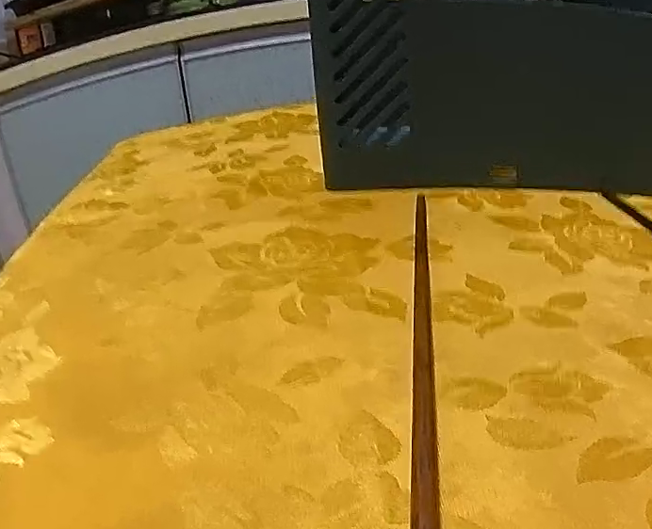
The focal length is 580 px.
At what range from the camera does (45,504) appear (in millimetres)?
156

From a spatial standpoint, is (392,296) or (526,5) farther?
(526,5)

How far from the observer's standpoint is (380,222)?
301 millimetres

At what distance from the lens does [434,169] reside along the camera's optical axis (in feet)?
1.092

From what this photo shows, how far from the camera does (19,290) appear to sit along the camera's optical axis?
0.985 feet

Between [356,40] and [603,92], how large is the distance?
5.38 inches

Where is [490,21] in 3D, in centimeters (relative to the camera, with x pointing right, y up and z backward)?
(8.0, 13.4, -28.3)

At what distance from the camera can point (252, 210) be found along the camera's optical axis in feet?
1.109

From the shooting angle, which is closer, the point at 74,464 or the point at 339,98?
the point at 74,464

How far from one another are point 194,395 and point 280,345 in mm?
37

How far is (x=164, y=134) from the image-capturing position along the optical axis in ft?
1.857

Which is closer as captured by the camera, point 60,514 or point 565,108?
point 60,514

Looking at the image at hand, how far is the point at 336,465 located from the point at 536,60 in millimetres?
242

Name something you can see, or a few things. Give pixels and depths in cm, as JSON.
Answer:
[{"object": "yellow tablecloth", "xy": [192, 375], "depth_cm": 20.4}]

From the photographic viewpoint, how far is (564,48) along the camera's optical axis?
28.2 centimetres

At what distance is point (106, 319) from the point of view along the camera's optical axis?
250 mm

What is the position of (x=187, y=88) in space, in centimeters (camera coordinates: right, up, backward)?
(-24.6, 31.7, -97.2)

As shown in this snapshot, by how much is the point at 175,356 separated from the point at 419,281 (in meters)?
0.103
